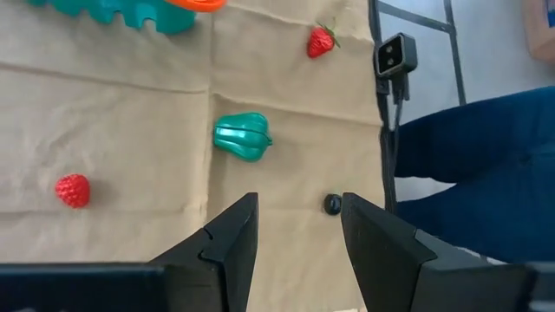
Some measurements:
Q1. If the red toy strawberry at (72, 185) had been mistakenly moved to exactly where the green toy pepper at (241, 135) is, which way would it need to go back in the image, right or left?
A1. Left

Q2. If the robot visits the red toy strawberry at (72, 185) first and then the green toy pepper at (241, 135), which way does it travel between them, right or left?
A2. Right

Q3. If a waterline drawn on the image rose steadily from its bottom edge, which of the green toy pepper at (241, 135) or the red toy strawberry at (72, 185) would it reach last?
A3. The green toy pepper

